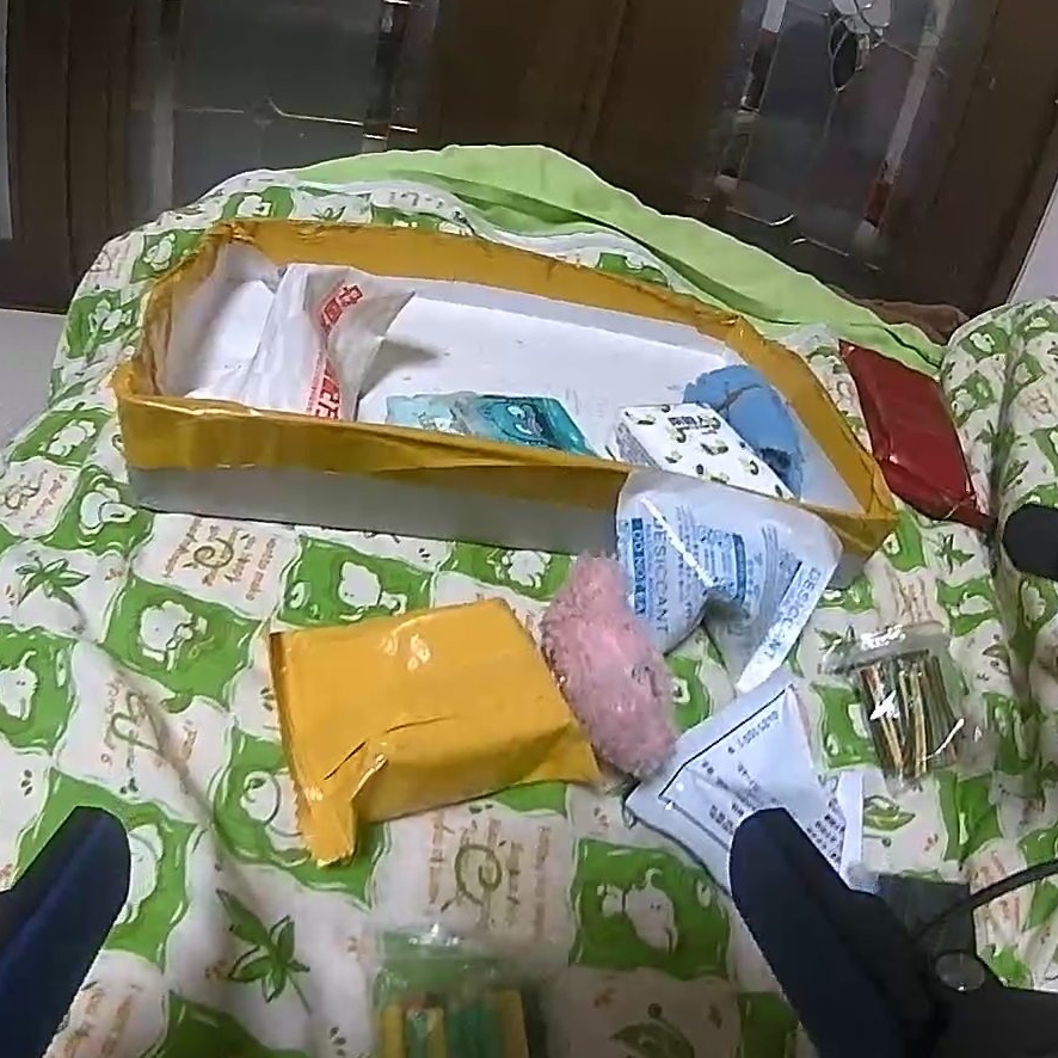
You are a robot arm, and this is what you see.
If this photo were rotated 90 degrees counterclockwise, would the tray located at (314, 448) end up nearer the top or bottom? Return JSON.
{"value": "bottom"}
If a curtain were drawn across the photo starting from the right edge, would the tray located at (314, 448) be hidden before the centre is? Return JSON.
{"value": "no"}
